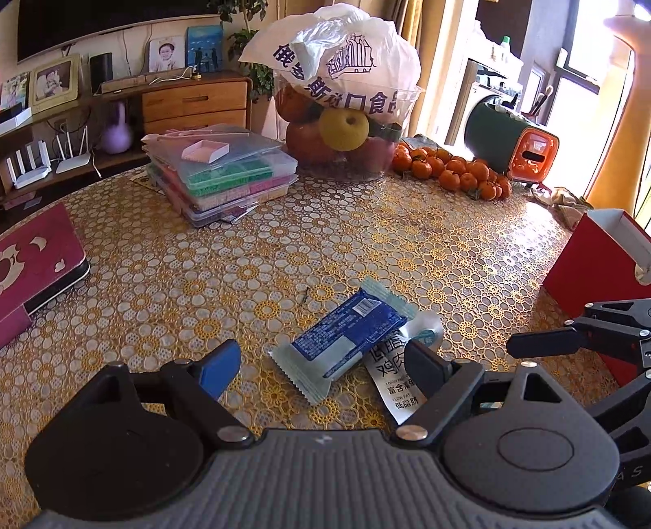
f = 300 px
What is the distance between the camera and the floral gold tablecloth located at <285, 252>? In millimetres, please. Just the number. 289
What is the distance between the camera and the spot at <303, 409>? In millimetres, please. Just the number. 180
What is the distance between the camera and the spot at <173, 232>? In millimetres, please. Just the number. 291
